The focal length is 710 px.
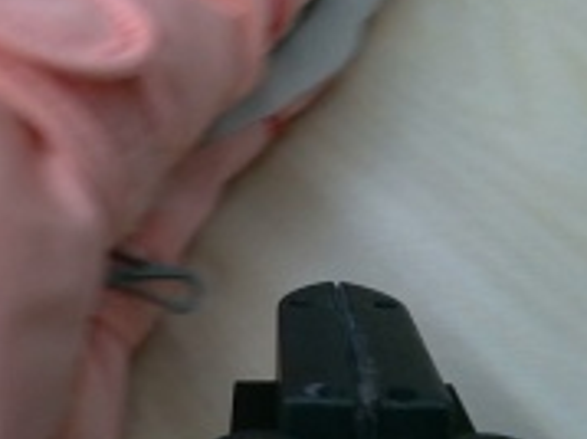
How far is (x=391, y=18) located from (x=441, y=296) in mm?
77

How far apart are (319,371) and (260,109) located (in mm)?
96

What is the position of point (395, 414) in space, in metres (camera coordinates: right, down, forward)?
(0.011, 0.021, 0.077)

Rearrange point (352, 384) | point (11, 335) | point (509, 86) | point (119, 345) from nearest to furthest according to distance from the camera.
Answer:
point (352, 384), point (11, 335), point (119, 345), point (509, 86)

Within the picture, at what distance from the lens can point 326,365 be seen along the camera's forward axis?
8.5cm

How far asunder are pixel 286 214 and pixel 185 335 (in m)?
0.036

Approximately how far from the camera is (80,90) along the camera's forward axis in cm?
12.9

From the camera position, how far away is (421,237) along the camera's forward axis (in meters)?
0.157

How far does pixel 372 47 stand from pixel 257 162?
43 mm

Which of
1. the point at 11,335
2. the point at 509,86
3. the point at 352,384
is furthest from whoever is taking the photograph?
the point at 509,86

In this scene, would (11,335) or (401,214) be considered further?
(401,214)

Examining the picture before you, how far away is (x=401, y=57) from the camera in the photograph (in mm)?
181

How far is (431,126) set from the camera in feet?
0.560

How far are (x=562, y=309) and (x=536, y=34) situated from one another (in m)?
0.072

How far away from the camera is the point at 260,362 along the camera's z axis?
0.477 feet

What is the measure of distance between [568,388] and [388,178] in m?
0.059

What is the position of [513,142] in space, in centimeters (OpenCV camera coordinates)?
(5.0, -1.7, 16.7)

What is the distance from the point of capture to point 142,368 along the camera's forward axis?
0.147m

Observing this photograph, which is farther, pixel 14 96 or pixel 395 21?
pixel 395 21

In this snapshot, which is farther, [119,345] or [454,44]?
[454,44]

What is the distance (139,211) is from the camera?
0.471 feet

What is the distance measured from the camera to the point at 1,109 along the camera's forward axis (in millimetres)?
126

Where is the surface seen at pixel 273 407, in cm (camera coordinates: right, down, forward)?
(-0.3, 2.4, 8.9)
